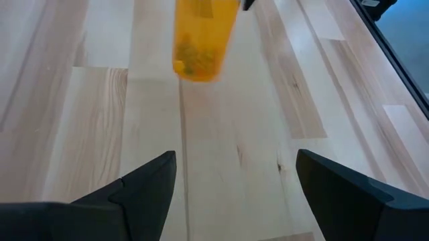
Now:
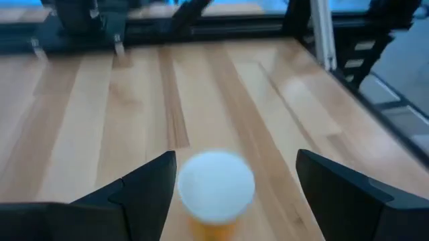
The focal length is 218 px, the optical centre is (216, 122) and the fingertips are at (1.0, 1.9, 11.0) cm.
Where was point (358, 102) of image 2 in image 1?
[376, 37]
